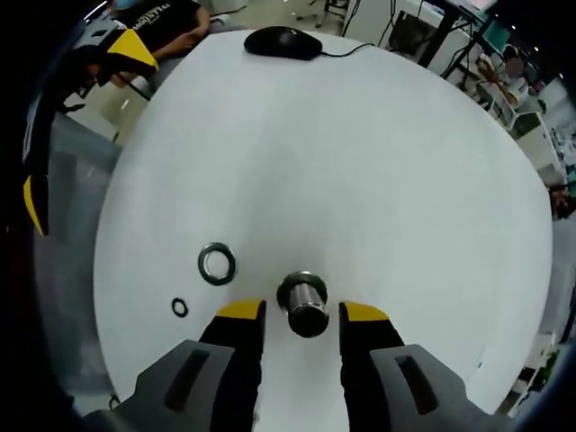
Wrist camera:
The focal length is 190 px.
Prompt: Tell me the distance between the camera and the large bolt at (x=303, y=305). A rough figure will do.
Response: 8 cm

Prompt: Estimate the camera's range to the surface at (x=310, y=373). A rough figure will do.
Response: 13 cm

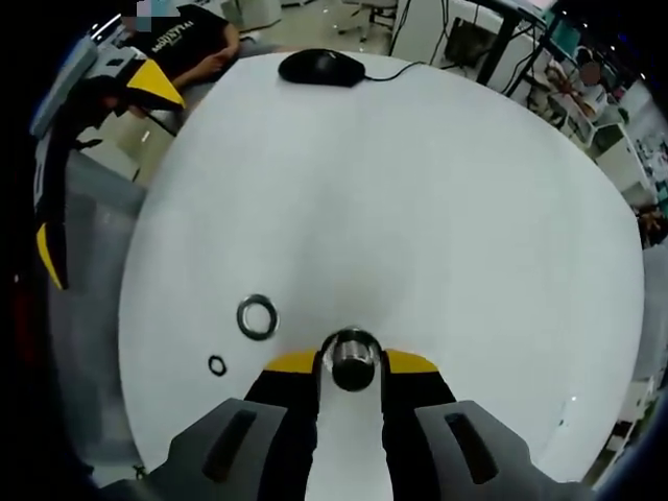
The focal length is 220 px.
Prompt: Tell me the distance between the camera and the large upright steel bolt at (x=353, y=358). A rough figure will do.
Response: 9 cm

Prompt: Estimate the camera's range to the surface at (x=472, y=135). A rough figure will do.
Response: 19 cm

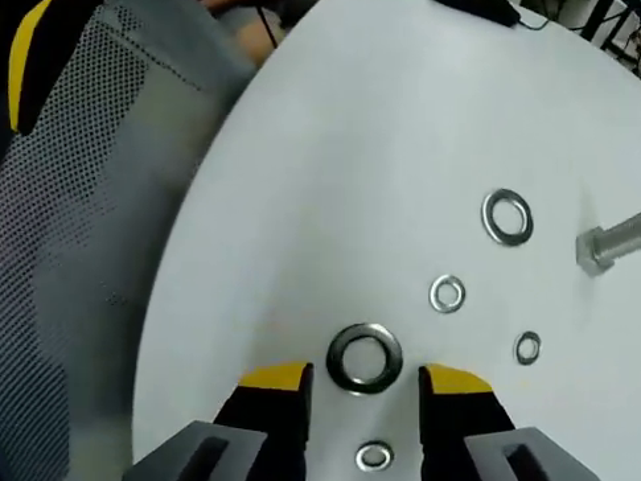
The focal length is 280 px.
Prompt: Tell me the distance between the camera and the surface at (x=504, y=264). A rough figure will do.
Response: 12 cm

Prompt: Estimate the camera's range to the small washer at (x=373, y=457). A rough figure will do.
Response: 11 cm

